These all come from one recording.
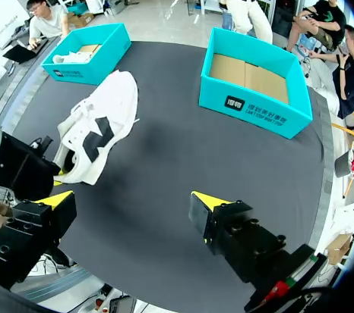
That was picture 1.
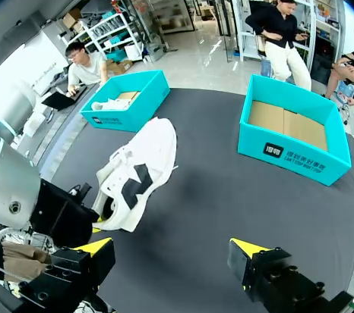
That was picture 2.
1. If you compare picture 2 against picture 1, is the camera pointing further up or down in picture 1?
Down.
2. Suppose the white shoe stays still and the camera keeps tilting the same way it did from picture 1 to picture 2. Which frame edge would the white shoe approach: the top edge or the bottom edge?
The bottom edge.
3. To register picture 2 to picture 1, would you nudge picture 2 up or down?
Up.
